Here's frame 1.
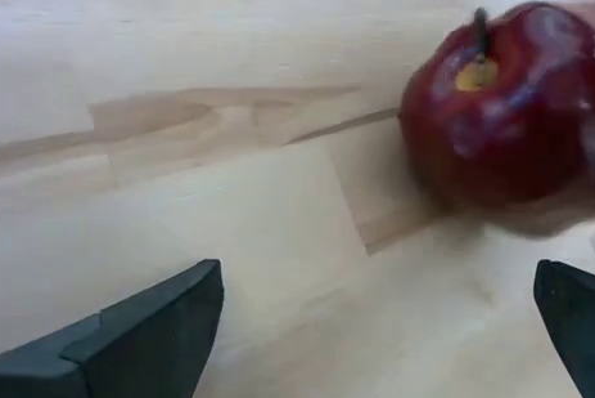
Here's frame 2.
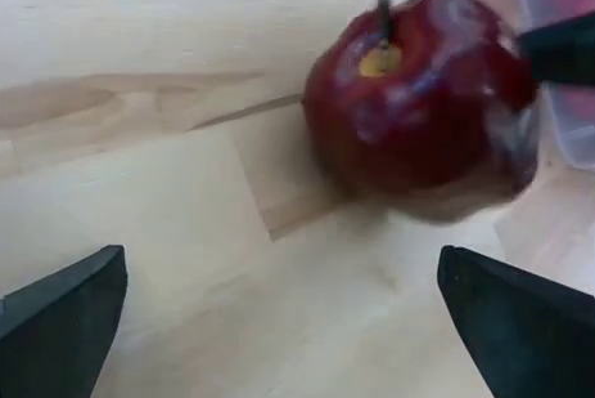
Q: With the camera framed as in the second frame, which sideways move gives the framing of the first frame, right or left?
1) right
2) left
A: 2
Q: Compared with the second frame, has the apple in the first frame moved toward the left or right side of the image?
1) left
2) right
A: 2
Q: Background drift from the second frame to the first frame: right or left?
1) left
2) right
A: 2
